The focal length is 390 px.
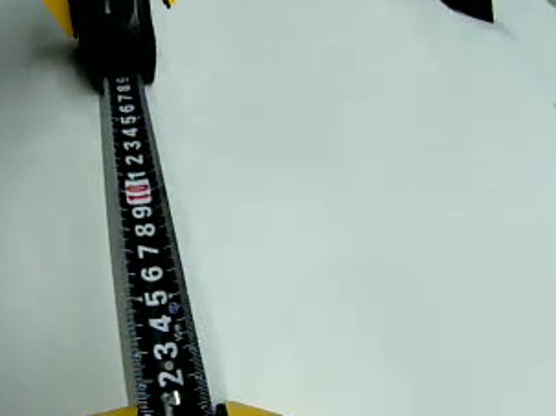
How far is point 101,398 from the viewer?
0.117 metres

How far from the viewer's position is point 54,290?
0.448 feet

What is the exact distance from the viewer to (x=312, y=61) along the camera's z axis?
0.832 feet

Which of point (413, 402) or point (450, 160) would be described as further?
point (450, 160)

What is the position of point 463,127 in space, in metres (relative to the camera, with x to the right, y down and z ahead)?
(0.127, -0.053, 0.238)

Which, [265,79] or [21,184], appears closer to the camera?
[21,184]

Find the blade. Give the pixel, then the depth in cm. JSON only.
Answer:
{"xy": [144, 244], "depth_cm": 14.5}

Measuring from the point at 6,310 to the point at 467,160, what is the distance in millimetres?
256

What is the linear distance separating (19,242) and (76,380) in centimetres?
7.1

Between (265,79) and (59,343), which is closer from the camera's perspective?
(59,343)

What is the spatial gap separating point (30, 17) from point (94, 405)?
339mm

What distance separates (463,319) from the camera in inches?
6.24

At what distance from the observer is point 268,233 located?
0.169 m

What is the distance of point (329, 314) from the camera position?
0.151m

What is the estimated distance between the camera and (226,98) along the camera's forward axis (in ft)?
0.721

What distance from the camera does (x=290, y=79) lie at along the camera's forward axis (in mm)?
237

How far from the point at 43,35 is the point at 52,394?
0.915ft

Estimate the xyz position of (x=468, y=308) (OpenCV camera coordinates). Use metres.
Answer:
(0.092, 0.045, 0.162)
